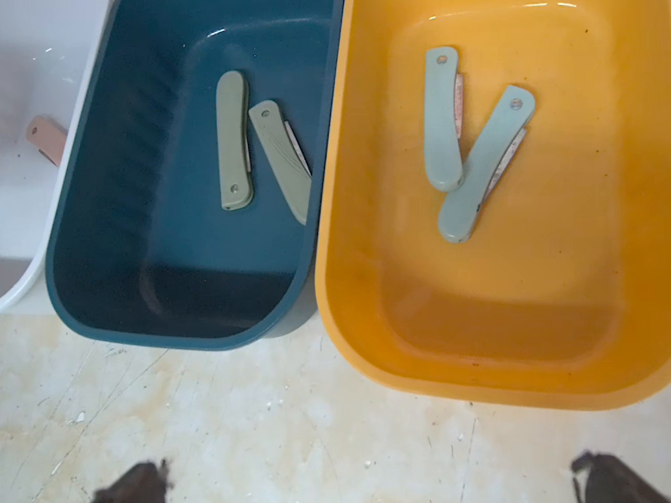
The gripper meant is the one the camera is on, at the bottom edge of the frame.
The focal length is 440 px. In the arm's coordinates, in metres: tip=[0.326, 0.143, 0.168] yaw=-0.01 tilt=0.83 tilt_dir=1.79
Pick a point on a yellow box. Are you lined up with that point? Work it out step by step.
Yellow box: at (549, 314)
Where the gripper would land if lowered vertically: (437, 448)
Gap right in the picture: about 0.064 m
Gap up in the picture: about 0.067 m
Picture right, in the arm's axes = (cos(yaw), sin(yaw)) = (cos(-0.01), sin(-0.01)) = (1.000, -0.010)
Picture up, in the arm's axes = (-sin(yaw), cos(yaw)) = (0.010, 1.000)
Move = gap right * picture right + gap up * picture up = 0.064 * (1.000, -0.010) + 0.067 * (0.010, 1.000) = (0.065, 0.066) m
Target = tip + move = (0.326, 0.143) + (0.065, 0.066) = (0.391, 0.209) m
Distance to move = sqrt(0.065^2 + 0.066^2) = 0.093 m
Lined up (within 0.02 m)? 0.093 >= 0.02, so no
